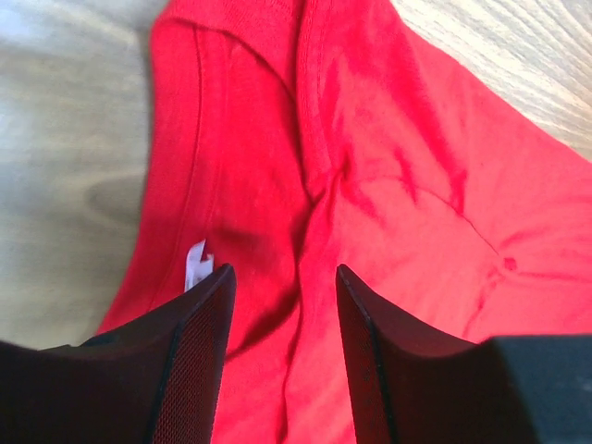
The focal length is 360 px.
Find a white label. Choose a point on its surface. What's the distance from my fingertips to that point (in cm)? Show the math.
Where the fingertips would meet: pixel (282, 272), depth ≈ 14.9 cm
White label: pixel (198, 268), depth ≈ 14.8 cm
Forward = object depth - fingertip depth = 14.8 - 14.9 = -0.1 cm
Right of the fingertips ≈ -3.4 cm
Down from the fingertips ≈ -0.1 cm
Straight-line distance = √(forward² + right² + down²) = √((-0.1)² + (-3.4)² + (-0.1)²) = 3.4 cm
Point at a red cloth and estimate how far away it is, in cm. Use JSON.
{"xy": [324, 141], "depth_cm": 16.1}
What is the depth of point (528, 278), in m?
0.317
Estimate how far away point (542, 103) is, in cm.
24.5
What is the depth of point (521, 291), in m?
0.317
